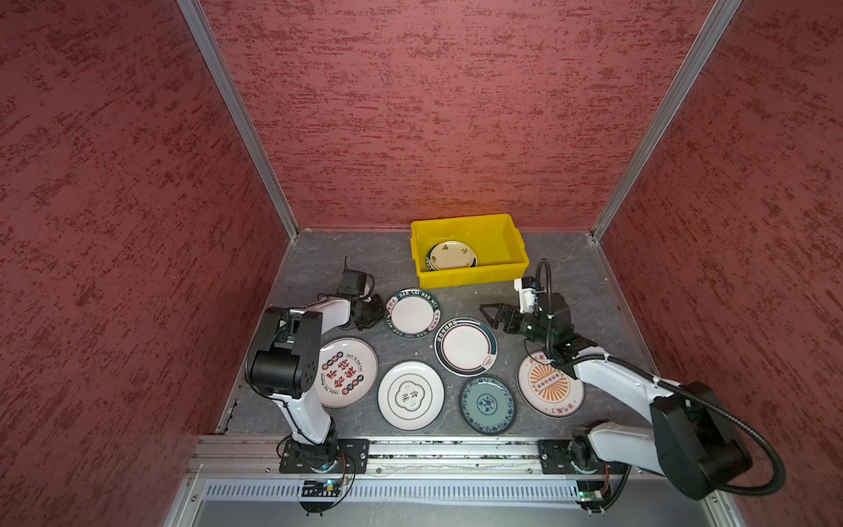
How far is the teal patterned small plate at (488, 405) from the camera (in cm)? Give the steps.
True span ≈ 14.5 cm
Endpoints: (460, 405), (516, 405)
Span in pixels = 516 - 460 = 56 px
Focal length ≈ 320 px
Distance from the camera = focal length * true span / span in pixels = 320 * 14.5 / 56 = 82.9 cm
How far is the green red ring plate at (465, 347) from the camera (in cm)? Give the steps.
True span ≈ 17.8 cm
Endpoints: (443, 325), (487, 369)
Span in pixels = sqrt((487 - 443)^2 + (369 - 325)^2) = 62 px
Distance from the camera = focal length * true span / span in pixels = 320 * 17.8 / 62 = 91.9 cm
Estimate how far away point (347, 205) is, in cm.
119.2
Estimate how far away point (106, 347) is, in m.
0.546
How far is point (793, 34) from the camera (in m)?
0.607
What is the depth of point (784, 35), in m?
0.622
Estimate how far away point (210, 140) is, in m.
0.807
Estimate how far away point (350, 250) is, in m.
1.196
